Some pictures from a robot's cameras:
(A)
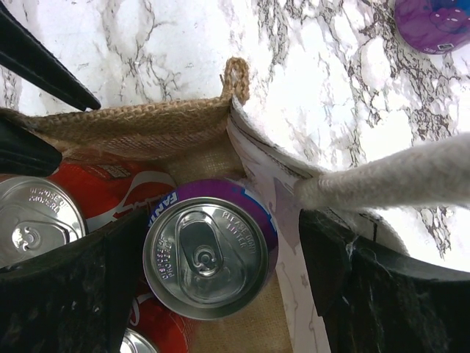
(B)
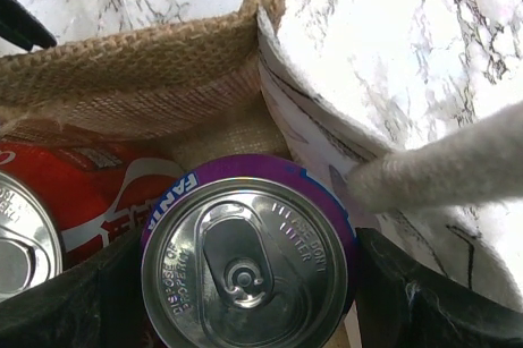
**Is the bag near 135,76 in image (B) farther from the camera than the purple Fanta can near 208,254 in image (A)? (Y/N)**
N

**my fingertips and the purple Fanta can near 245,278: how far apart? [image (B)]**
About 3.5 cm

